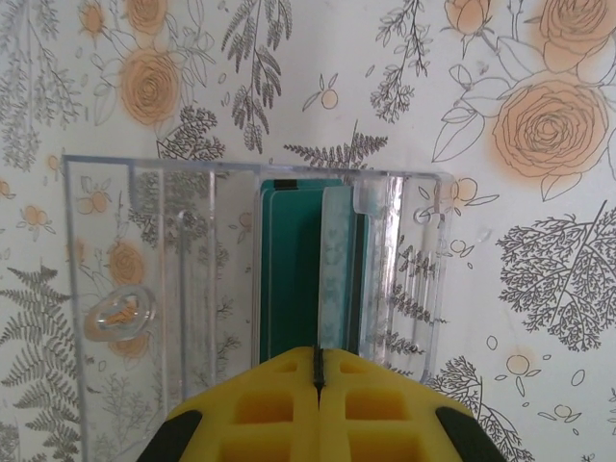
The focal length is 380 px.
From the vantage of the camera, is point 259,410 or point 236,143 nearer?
point 259,410

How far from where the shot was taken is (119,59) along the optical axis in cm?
20.8

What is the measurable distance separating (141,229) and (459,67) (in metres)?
0.186

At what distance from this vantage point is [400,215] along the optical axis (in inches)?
6.64

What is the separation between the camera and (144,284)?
0.225 meters

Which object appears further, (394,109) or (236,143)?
(236,143)

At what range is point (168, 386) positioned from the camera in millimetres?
231

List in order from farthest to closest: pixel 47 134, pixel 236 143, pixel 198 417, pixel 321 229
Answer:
pixel 47 134, pixel 236 143, pixel 321 229, pixel 198 417

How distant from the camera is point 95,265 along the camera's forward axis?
0.777 feet

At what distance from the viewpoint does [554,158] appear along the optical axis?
146 millimetres

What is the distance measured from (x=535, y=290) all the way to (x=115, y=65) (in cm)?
24.1

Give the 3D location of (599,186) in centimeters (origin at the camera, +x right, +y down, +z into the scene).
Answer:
(11.0, -1.7, 14.2)

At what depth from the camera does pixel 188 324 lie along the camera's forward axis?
219mm

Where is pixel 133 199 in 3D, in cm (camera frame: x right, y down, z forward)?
(-10.4, -1.9, 21.9)

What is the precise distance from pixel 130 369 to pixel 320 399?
217mm

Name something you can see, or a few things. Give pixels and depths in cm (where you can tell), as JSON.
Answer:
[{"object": "clear tray", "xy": [164, 289]}, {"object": "stored credit card", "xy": [295, 269], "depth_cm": 11.5}]

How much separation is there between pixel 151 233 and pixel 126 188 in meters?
0.031

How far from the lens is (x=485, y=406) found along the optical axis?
6.63 inches
